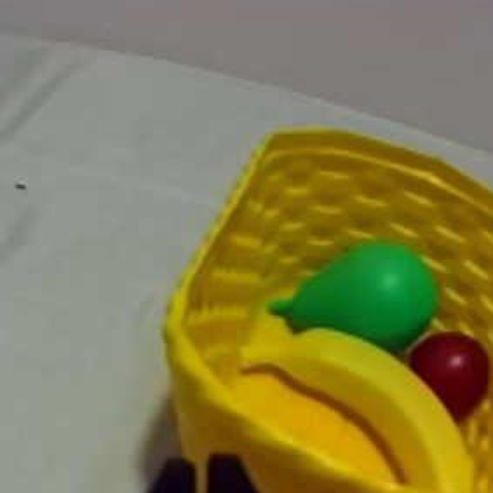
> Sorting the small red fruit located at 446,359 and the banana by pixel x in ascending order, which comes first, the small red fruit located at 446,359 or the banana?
the banana
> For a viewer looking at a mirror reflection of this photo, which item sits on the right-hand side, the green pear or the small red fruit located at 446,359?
the green pear
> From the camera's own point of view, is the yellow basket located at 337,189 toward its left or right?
right
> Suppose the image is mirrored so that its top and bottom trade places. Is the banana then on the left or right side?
right
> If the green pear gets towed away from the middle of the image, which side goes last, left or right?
left
